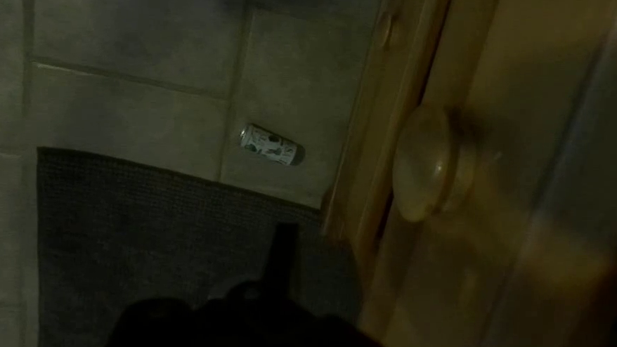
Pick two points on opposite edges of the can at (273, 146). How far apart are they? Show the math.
Real span ≈ 12.0 cm
Edge pixels: (240, 132), (301, 159)
Span in pixels = √((301 - 240)² + (159 - 132)²) = 67 px
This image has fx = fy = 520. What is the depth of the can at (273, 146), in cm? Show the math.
Depth = focal length · real span / span in pixels = 520 · 12.0 / 67 = 93.1 cm
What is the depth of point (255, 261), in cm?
100.1
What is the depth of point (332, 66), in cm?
88.1
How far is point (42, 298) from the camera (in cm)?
97.1
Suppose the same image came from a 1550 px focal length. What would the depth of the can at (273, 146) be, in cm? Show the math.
Depth = focal length · real span / span in pixels = 1550 · 12.0 / 67 = 277.6 cm
